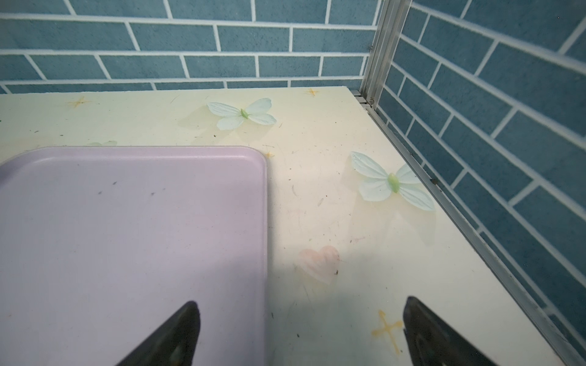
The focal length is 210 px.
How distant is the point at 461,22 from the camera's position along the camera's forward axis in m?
0.269

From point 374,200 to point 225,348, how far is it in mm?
190

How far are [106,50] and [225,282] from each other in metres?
0.410

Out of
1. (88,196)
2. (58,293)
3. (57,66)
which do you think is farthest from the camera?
(57,66)

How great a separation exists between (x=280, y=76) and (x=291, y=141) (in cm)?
19.0

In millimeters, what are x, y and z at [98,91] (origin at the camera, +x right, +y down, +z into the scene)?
(-354, -167, 366)

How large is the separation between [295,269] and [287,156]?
0.469ft

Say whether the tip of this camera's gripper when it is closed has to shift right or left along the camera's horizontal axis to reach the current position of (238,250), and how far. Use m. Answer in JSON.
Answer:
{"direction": "left", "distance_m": 0.052}

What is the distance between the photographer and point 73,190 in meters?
0.210

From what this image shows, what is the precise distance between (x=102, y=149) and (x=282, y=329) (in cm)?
27.8

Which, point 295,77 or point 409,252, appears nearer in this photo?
point 409,252

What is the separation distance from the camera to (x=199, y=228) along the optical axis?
19.4 cm

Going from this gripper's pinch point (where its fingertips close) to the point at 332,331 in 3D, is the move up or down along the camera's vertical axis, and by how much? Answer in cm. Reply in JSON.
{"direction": "down", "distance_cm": 4.6}

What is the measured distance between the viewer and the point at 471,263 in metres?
0.197

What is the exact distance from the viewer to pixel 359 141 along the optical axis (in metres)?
0.309

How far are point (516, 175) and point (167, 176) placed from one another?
390 millimetres

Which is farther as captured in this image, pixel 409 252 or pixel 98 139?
pixel 98 139

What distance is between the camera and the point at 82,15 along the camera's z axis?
0.299 m

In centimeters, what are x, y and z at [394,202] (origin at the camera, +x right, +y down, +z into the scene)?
(11.1, 1.1, 23.8)

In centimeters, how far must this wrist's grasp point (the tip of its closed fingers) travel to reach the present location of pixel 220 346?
8.2

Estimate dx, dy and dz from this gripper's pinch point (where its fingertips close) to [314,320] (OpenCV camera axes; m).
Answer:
(0.013, 0.040, 0.061)

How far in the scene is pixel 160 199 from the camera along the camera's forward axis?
21.2cm

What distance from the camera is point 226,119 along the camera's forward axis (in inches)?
12.53

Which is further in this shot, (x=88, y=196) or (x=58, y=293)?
(x=88, y=196)

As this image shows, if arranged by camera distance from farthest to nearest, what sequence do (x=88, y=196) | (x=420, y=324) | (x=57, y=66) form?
(x=57, y=66)
(x=88, y=196)
(x=420, y=324)

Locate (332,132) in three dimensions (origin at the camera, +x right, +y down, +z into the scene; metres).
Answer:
(0.054, -0.085, 0.318)

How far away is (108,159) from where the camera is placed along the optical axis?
0.796 feet
